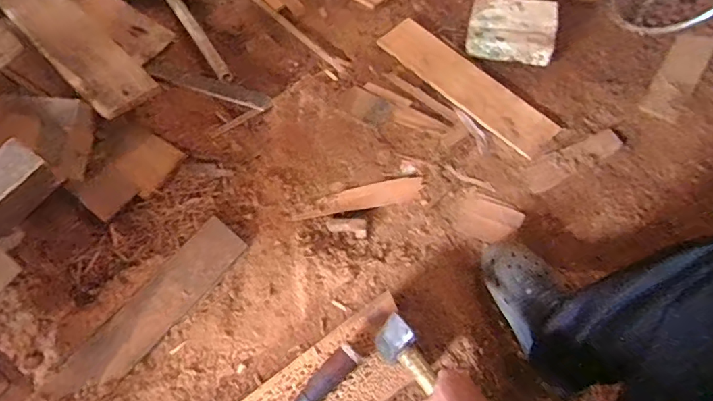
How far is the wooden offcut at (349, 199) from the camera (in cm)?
90.4
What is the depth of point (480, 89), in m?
0.988
